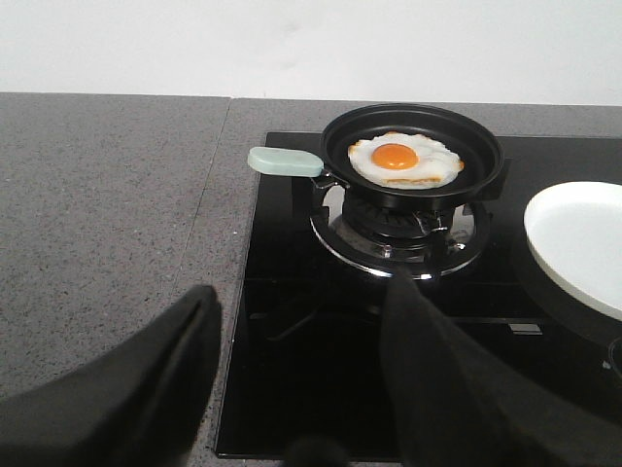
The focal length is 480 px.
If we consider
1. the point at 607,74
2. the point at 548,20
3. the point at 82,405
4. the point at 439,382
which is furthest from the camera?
the point at 607,74

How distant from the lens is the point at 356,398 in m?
0.34

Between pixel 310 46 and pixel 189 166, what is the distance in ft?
0.77

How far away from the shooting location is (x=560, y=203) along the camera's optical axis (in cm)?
48.9

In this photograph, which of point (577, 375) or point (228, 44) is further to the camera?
point (228, 44)

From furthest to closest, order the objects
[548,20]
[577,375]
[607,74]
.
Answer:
[607,74]
[548,20]
[577,375]

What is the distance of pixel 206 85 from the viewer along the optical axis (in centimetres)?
68.1

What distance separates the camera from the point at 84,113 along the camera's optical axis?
649 mm

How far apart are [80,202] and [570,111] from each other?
2.106 ft

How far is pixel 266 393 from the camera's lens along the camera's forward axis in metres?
0.34

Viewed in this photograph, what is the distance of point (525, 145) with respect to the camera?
23.69 inches

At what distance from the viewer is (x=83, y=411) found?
0.223 ft

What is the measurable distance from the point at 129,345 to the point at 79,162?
53.2cm

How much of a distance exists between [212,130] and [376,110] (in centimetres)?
23.3

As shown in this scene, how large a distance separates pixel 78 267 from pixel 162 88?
33.7 cm

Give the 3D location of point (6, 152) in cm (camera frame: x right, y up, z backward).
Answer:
(-36.3, 7.3, -57.5)

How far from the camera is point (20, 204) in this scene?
50.2cm

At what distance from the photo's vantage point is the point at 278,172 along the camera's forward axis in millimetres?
369

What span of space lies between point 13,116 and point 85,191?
0.22 m

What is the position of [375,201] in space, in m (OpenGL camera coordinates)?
(0.053, 0.010, -0.398)

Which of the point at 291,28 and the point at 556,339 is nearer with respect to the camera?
the point at 556,339

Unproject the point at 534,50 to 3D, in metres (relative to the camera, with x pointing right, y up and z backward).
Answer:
(0.295, 0.217, -0.642)
